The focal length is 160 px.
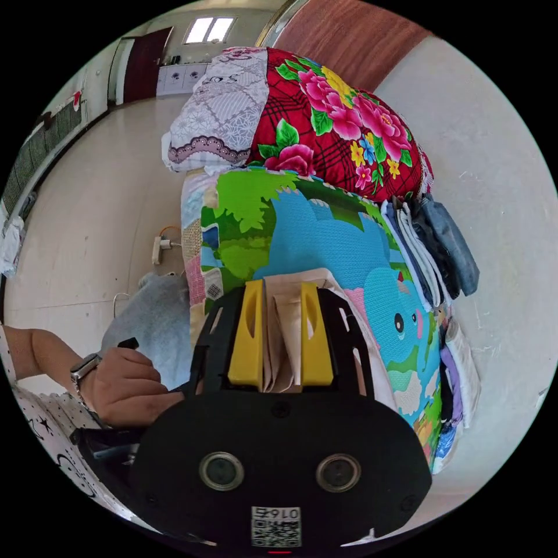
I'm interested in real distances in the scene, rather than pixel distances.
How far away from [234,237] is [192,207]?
130mm

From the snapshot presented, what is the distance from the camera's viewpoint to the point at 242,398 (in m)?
0.048

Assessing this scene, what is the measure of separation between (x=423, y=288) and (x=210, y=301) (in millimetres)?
603

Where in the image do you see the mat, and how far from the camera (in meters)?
(326, 244), 0.317 meters

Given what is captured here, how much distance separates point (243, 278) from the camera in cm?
23.4

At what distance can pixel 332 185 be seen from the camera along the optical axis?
15.69 inches

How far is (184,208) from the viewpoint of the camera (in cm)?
29.3

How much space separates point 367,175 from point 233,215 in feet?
1.352

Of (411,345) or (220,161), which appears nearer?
(220,161)

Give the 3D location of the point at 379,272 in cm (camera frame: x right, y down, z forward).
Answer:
(24.8, -3.1, 37.2)

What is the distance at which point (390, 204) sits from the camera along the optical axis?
0.471 m

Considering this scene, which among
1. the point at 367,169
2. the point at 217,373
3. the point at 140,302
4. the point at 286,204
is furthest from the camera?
the point at 367,169

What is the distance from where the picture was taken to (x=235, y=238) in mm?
251

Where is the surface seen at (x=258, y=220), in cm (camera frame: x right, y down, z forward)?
(-4.2, -11.4, 27.5)

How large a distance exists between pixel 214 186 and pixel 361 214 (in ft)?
1.304

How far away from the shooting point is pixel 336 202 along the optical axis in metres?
0.383

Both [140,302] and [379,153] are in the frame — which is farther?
[379,153]

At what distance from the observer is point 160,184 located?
0.856 m
